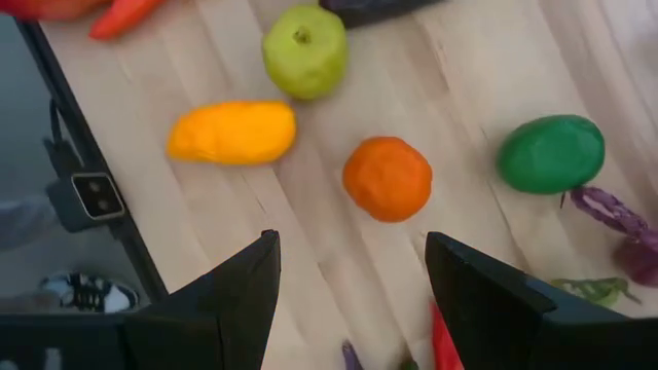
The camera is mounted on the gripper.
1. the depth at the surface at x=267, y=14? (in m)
0.321
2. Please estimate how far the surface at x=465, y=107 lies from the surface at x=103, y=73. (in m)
0.357
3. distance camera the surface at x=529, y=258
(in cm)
32.4
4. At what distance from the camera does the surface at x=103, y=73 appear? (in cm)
32.7
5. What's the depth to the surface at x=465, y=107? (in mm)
320
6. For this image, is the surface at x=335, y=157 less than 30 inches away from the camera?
Yes.
